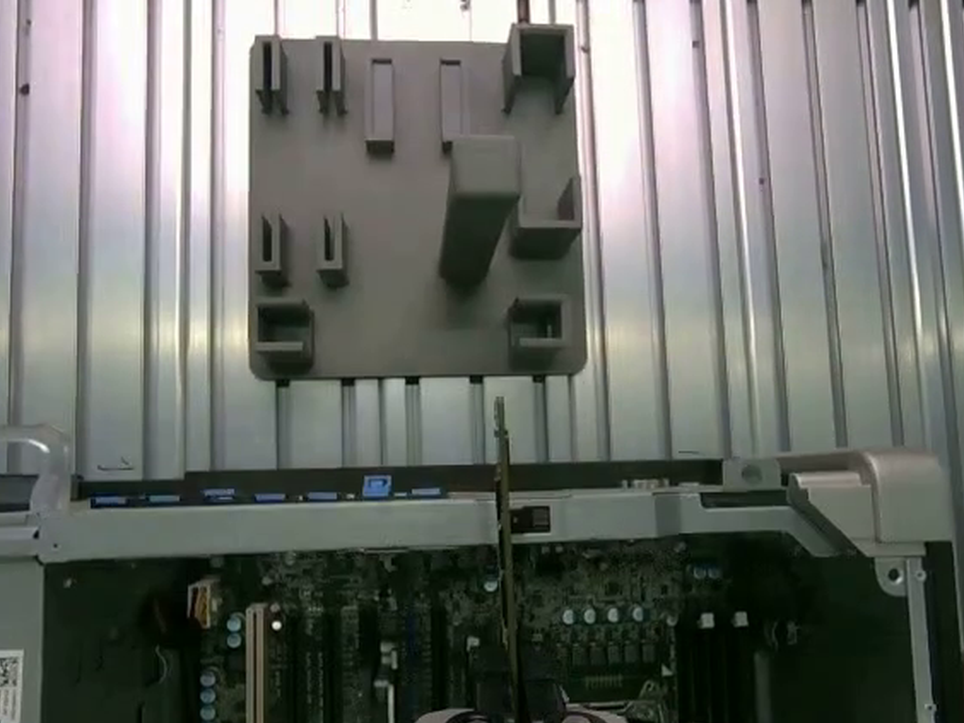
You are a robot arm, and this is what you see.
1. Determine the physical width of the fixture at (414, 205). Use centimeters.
20 centimeters.
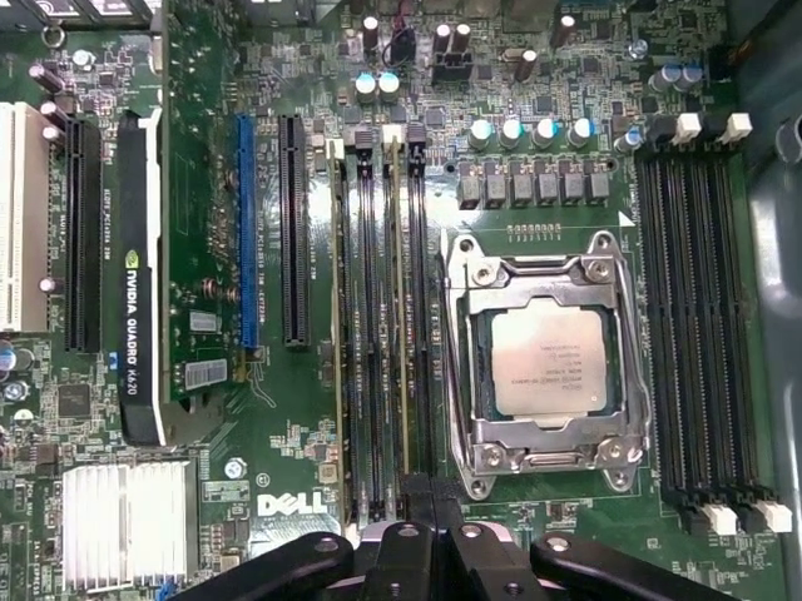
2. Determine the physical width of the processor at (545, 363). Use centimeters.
4 centimeters.
